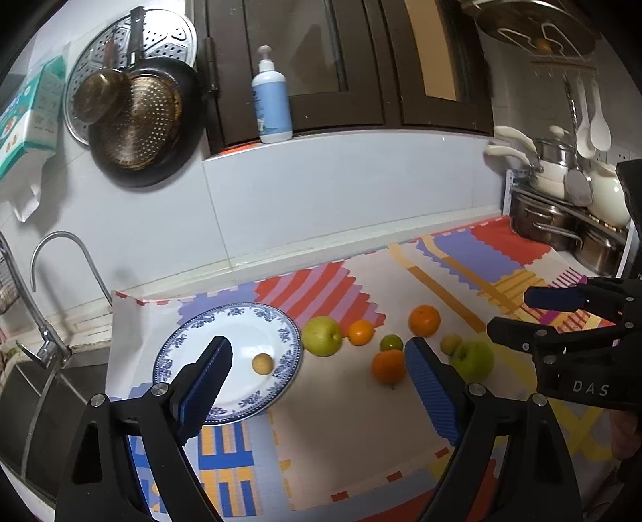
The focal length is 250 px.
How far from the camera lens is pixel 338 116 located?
1.381 ft

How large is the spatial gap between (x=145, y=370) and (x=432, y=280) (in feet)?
1.637

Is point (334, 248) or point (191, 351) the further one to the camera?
point (334, 248)

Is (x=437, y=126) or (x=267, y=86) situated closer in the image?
(x=267, y=86)

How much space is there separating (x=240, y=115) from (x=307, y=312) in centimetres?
37.6

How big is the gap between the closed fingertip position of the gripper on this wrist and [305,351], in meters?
0.187

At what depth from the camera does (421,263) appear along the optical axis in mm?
449

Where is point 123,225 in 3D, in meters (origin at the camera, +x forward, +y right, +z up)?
(0.342, -0.357, 0.087)

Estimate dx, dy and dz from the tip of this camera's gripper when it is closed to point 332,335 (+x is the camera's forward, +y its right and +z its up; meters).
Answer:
(0.150, 0.017, -0.038)

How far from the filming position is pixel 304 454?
0.186 metres

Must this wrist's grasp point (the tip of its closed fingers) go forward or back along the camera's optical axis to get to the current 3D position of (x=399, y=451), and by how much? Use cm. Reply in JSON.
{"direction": "forward", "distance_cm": 4.4}

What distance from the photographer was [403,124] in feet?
1.502

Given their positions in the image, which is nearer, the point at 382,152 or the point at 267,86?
the point at 267,86

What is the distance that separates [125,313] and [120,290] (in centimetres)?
10.7

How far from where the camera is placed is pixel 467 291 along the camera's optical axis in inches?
13.98

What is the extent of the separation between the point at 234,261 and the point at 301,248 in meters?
0.128

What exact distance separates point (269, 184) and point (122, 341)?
0.370m

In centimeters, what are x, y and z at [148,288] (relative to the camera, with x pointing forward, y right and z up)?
(40.8, -33.9, -3.1)

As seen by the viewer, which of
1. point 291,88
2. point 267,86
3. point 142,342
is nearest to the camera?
point 267,86

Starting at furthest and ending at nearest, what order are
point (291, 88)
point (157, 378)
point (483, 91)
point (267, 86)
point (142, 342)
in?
point (483, 91)
point (291, 88)
point (142, 342)
point (267, 86)
point (157, 378)

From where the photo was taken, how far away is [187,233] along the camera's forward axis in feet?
1.281

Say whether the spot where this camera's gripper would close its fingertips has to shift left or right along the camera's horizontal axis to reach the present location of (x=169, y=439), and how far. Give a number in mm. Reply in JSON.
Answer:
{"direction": "left", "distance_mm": 40}

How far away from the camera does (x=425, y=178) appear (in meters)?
0.460

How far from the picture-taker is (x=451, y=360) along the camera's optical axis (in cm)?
25.1

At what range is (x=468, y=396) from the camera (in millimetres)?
64

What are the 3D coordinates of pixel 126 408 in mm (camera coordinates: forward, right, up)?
(54, -63, -45)

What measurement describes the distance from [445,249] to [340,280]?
0.245 m
